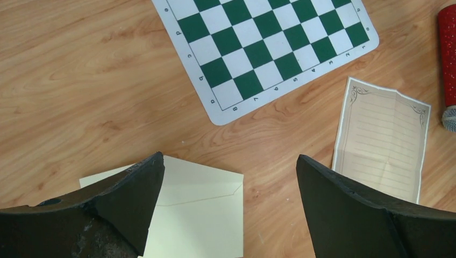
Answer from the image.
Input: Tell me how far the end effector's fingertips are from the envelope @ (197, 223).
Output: 22.1cm
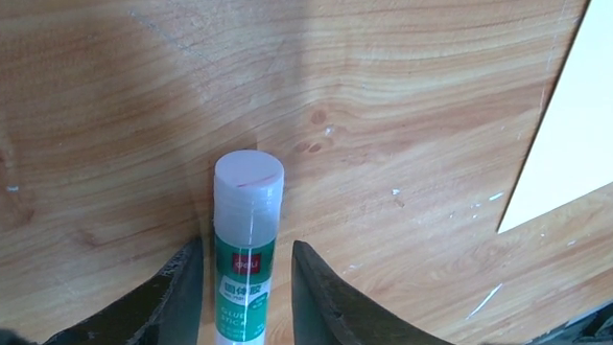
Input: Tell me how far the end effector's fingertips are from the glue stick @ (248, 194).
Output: 3.1cm
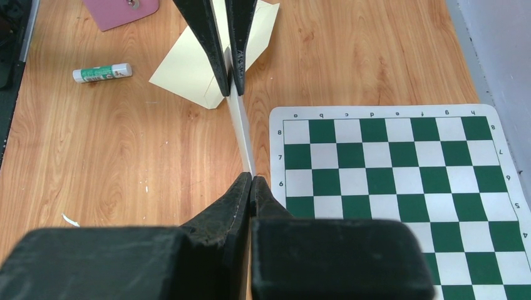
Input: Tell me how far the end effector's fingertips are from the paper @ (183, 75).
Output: 32.6cm
